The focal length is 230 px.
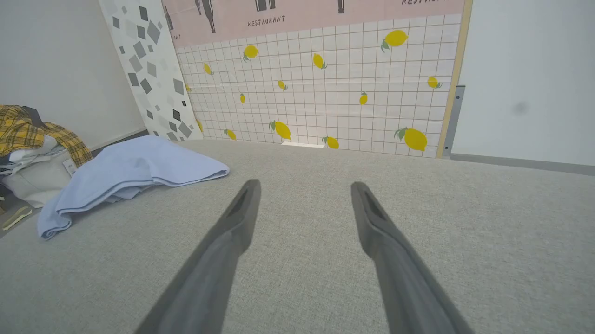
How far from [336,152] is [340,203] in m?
0.18

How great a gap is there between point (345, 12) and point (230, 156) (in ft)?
2.15

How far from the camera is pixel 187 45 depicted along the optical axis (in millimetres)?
1123

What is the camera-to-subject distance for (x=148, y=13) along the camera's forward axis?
1117 mm

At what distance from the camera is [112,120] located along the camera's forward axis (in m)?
1.76

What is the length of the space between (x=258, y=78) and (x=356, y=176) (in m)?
0.83

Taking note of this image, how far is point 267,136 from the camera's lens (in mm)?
1177

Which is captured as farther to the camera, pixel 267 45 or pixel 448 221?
pixel 267 45

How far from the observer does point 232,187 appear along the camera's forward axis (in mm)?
386

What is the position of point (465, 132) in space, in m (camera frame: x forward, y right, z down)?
(0.940, 0.688, -0.133)

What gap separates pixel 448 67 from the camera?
2.389 ft

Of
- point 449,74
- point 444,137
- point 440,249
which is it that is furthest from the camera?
point 444,137

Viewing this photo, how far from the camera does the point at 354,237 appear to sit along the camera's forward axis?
0.26m

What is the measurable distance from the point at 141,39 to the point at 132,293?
1.45 metres

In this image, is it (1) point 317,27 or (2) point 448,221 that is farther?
(1) point 317,27

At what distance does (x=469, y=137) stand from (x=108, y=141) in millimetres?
2325

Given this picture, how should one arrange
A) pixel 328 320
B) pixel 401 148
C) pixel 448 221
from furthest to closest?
pixel 401 148 > pixel 448 221 > pixel 328 320

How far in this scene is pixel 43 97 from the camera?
1401 mm

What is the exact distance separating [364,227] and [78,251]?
40.8 centimetres

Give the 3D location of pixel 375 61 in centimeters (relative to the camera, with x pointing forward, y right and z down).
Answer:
(81.2, 27.3, -37.0)

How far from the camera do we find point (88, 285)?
0.842 ft

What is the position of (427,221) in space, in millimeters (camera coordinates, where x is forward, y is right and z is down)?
(272, 154, 68)

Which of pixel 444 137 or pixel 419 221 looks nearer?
pixel 419 221
